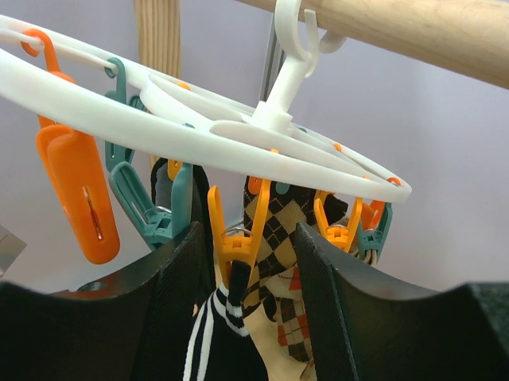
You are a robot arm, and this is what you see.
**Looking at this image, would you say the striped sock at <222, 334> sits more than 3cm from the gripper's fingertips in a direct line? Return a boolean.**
true

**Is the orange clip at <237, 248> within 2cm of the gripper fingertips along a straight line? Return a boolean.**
true

